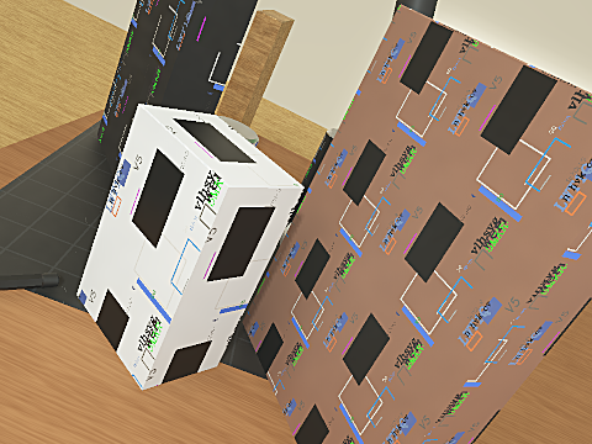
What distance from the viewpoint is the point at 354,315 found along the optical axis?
36.0cm

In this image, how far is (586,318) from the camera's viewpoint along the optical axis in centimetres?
89.8

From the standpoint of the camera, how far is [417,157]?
33.5 cm

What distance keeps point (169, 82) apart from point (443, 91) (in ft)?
0.938

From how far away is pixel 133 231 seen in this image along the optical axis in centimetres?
37.0

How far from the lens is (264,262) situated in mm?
379

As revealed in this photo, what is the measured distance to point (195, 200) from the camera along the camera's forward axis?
1.071 feet

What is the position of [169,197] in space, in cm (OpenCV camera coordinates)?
(-8.0, -1.5, 34.3)

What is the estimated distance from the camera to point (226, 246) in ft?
1.110

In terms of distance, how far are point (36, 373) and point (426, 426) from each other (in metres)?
0.244

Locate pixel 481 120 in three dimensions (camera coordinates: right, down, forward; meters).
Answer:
(0.102, -0.056, 0.298)

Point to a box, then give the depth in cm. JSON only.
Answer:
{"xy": [183, 242], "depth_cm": 33.6}

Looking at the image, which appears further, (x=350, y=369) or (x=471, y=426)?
(x=350, y=369)

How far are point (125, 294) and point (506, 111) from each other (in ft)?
0.891

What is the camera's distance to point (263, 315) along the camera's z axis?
458 mm

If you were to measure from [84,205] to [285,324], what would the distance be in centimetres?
25.3
